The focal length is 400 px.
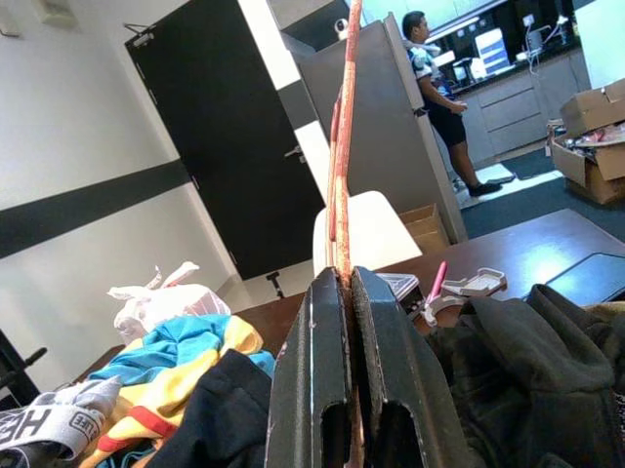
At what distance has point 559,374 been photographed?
202 millimetres

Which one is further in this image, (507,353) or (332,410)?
(507,353)

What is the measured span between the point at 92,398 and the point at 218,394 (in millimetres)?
125

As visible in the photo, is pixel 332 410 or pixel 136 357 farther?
pixel 136 357

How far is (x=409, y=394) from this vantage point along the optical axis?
66 millimetres

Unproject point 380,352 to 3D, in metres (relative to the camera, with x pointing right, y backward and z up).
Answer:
(0.012, -0.072, -0.023)

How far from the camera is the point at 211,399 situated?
0.910 feet

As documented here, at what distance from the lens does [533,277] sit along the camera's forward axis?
501 mm

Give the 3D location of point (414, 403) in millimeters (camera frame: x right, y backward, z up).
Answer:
(17, -65, -29)

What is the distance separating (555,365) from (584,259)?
35.4 centimetres

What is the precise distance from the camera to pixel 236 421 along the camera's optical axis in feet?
0.871

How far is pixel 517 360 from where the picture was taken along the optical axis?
0.729 feet

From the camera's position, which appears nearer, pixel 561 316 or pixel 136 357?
pixel 561 316

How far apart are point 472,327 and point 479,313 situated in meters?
0.012

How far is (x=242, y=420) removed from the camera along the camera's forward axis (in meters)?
0.267

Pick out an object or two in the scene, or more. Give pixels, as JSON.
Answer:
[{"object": "person", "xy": [434, 94]}]

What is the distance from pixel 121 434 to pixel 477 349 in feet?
0.850

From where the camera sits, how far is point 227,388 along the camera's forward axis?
0.945 feet
